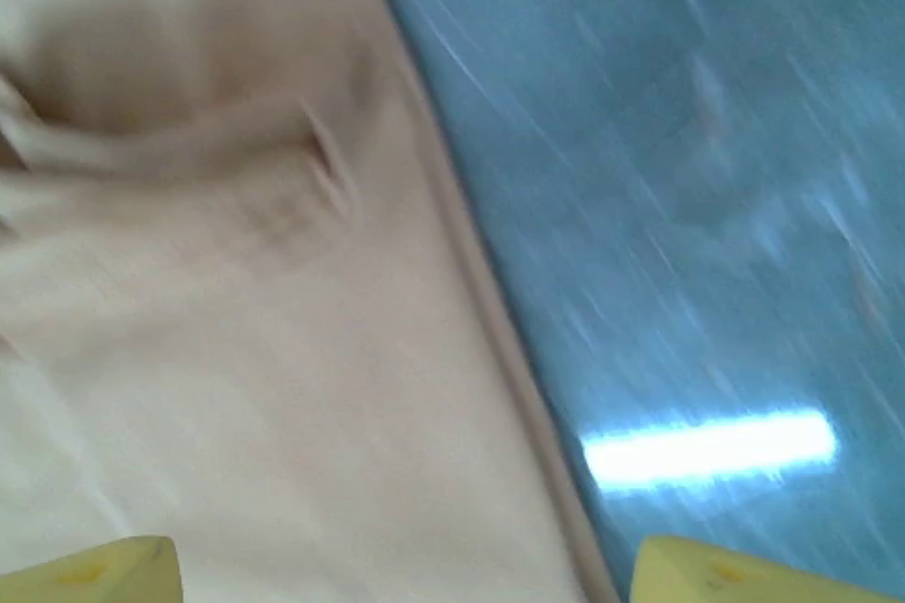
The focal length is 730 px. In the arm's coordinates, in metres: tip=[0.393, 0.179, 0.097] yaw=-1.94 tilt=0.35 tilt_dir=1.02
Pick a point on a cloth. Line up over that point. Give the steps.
Cloth: at (143, 258)
Going straight down, the gripper lands at: (524, 331)
Offset right in the image ≈ -0.087 m
Offset up in the image ≈ 0.012 m
Image right, in the arm's axes = (cos(yaw), sin(yaw)) = (cos(-1.94), sin(-1.94)) = (-0.361, -0.933)
Image up, in the arm's axes = (-sin(yaw), cos(yaw)) = (0.933, -0.361)
Move = offset right · image right + offset up · image up = -0.087 · (-0.361, -0.933) + 0.012 · (0.933, -0.361) = (0.043, 0.077) m
New position = tip + move = (0.393, 0.179) + (0.043, 0.077) = (0.436, 0.256) m
Distance to move = √(0.043² + 0.077²) = 0.088 m
Lined up already (within 0.02 m)? 0.088 ≥ 0.02, so no
